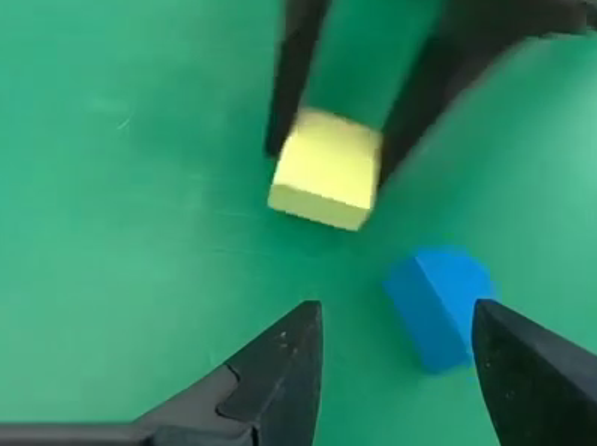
If a box is put right beside the blue block at [436, 307] on its left-hand side in the picture, is it horizontally closer to the cube at [327, 167] than the blue block at [436, 307] is?
Answer:
Yes
If you stood behind the lens, would the blue block at [436, 307] be on your right compared to the cube at [327, 167]?
Answer:
Yes
If this image loads line by line from the bottom up, which of the blue block at [436, 307] or the cube at [327, 167] appears on screen first?
Answer:
The blue block
In OpenGL-style texture coordinates with v = 0 at the bottom of the image, which has the greater v, the cube at [327, 167] or the blue block at [436, 307]?
Answer:
The cube
